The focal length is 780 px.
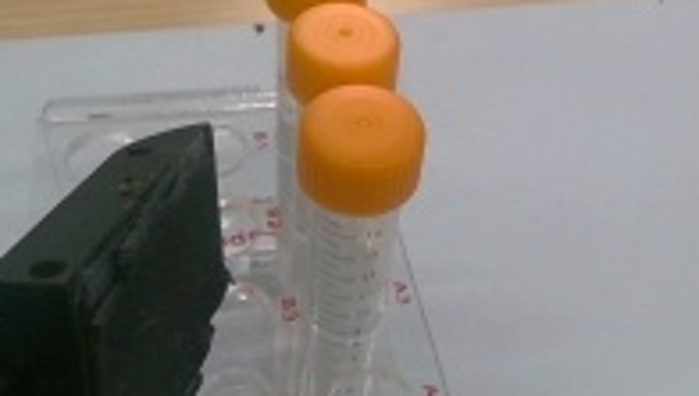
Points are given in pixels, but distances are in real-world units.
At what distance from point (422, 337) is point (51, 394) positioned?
0.101m

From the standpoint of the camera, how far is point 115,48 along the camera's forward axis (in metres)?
0.318

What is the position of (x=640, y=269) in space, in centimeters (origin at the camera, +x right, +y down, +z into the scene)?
(10.1, 2.5, 26.1)

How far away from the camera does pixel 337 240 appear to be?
136mm

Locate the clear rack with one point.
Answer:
(108, 112)

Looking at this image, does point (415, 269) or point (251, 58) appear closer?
point (415, 269)

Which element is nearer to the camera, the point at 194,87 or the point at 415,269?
the point at 415,269

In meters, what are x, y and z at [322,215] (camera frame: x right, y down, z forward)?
(-0.004, 0.003, 0.133)

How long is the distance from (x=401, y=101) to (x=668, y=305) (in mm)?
166

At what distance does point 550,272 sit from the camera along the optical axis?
0.258m

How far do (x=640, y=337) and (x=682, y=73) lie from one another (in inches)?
5.80

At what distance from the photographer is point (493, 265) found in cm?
25.9

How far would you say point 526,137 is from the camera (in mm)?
300

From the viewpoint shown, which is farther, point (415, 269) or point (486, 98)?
point (486, 98)

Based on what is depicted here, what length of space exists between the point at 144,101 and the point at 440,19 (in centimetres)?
18.7

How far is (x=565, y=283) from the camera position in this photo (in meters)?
0.256

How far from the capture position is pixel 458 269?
0.257m

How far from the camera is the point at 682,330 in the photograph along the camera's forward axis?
246 mm
